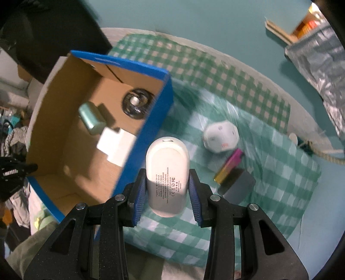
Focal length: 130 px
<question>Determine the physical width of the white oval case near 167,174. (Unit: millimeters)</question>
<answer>My estimate is 31 mm.</answer>
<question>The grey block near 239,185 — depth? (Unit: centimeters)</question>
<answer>It's about 20.0 cm away.</answer>
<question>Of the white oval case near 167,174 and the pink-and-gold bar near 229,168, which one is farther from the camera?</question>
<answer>The pink-and-gold bar is further.</answer>
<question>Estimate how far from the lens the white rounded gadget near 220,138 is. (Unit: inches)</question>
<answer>Maybe 8.9 in.</answer>
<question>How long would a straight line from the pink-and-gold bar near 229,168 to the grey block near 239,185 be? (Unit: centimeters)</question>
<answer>Straight line: 4.2 cm.</answer>
